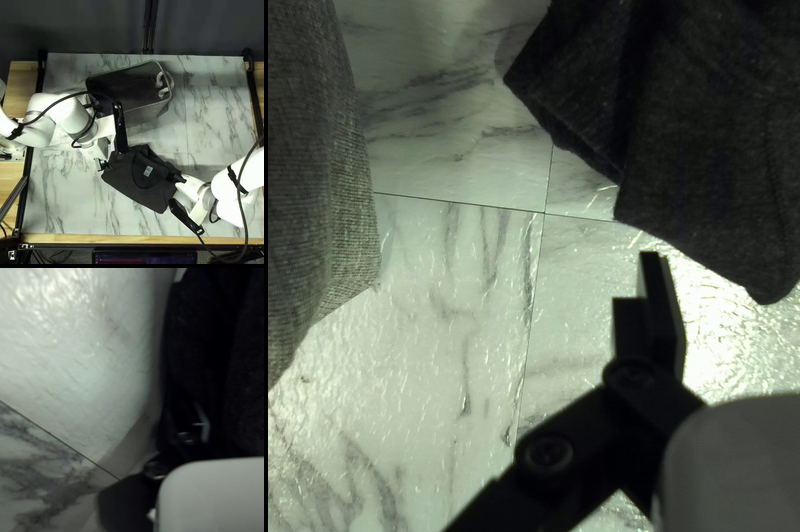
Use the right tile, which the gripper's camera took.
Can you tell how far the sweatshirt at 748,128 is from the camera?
19.9 centimetres
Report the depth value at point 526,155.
26.7 centimetres
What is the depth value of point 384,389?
28.9 centimetres
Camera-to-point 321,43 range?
19.0 centimetres
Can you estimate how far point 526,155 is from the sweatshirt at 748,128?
11.0 centimetres
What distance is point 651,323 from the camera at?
10.9 centimetres
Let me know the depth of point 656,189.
19.8 centimetres
